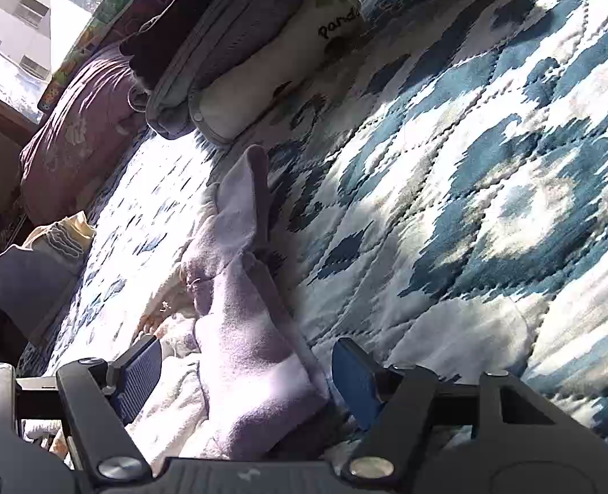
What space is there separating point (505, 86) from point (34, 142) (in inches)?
60.81

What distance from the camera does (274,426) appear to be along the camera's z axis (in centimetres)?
13.7

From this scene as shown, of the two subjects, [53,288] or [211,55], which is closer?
[211,55]

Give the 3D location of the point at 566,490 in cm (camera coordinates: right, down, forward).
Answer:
(4.1, 3.6, 4.7)

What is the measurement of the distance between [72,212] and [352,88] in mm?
1279

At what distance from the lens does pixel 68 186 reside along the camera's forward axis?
121.7cm

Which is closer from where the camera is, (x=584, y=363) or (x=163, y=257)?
(x=584, y=363)

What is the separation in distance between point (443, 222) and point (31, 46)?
1.959m

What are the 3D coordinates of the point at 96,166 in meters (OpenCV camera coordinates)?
(-0.647, -0.256, 1.216)

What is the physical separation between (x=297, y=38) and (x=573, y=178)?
0.282 meters

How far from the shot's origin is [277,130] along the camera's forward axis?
34.6 cm

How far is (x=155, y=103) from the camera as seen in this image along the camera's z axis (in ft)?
1.377

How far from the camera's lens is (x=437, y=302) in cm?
14.9

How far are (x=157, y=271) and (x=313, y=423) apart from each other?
11.55 inches

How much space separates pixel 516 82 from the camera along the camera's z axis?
0.548ft

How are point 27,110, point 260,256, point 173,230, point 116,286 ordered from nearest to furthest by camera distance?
point 260,256
point 173,230
point 116,286
point 27,110

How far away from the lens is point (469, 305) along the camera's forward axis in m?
0.138

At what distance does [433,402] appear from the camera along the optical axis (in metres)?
0.082

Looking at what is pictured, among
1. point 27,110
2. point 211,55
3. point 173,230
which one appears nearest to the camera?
point 211,55

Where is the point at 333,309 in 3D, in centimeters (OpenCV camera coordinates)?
(1.3, 2.8, 19.0)

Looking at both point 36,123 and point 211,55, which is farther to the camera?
point 36,123

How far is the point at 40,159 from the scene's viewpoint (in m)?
1.193

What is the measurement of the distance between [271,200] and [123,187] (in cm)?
71.2
